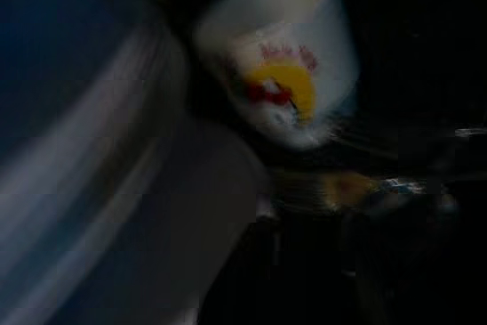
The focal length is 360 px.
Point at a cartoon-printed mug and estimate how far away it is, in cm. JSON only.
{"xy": [275, 39], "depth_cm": 17.7}
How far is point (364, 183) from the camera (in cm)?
16.6
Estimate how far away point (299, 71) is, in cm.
18.8
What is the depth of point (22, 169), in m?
0.10
